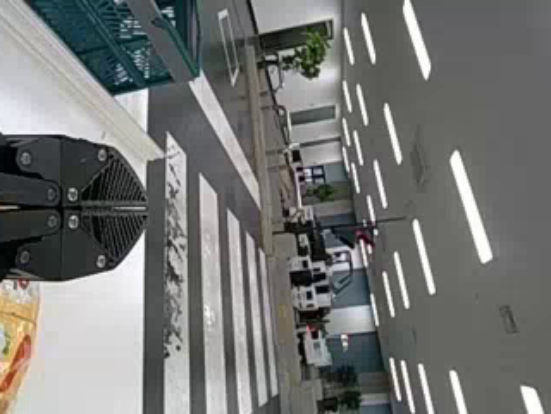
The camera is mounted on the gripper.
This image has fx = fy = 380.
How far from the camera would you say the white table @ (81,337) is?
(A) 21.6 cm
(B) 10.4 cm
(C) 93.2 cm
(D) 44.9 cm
(D)
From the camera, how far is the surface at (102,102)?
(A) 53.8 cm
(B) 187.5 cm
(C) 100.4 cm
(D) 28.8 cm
(A)
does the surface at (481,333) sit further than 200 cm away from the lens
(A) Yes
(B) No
(A)
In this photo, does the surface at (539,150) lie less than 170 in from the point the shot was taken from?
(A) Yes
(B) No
(A)
